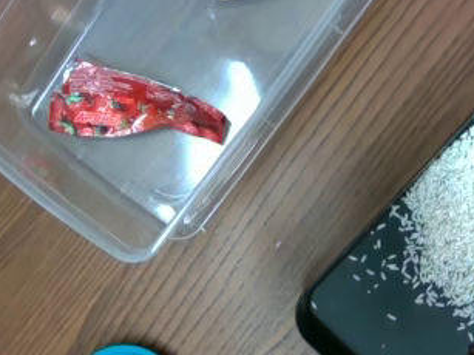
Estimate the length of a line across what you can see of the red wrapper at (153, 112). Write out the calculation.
Actual span: about 13.1 cm
Edges: (56, 93), (226, 127)
Span in pixels = sqrt((226 - 56)^2 + (127 - 93)^2) = 173 px
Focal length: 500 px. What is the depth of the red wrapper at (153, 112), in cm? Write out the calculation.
Depth = focal length * actual span / span in pixels = 500 * 13.1 / 173 = 37.9 cm
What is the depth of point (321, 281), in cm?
37.2
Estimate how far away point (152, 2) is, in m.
0.401
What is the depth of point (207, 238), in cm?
39.2
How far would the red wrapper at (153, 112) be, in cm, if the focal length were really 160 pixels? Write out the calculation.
Depth = focal length * actual span / span in pixels = 160 * 13.1 / 173 = 12.1 cm
